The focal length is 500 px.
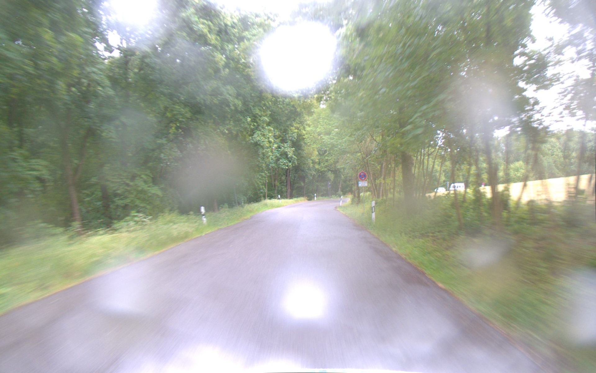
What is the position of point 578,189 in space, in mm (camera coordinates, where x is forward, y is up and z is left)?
(11475, -131, -6302)

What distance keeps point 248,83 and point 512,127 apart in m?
17.9

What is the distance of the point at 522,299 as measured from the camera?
22.8 ft

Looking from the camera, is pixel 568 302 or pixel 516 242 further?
pixel 516 242

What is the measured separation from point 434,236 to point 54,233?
38.3ft

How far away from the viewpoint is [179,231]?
613 inches

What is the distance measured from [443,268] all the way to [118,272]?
21.1 feet

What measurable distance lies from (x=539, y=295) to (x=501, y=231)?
4.52m

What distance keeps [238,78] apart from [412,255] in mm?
19678

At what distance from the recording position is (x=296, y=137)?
71699 mm

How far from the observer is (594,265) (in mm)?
7312

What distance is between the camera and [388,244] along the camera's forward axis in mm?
14208

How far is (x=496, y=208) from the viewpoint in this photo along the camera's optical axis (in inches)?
555

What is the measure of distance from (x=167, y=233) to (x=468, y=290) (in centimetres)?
986

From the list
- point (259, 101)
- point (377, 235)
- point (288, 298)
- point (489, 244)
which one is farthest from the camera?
point (259, 101)

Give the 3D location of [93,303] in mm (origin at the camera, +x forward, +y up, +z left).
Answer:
(6824, -1557, 2847)

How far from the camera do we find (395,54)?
9.65 meters

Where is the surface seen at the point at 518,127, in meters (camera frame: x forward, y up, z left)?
(17.44, 1.84, -7.51)

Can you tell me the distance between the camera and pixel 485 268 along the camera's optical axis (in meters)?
10.3

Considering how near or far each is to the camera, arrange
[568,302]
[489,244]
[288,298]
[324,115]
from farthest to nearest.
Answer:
[324,115], [489,244], [288,298], [568,302]

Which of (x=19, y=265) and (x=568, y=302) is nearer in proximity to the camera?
(x=568, y=302)

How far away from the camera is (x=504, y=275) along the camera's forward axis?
7.96 meters

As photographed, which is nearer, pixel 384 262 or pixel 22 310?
pixel 22 310
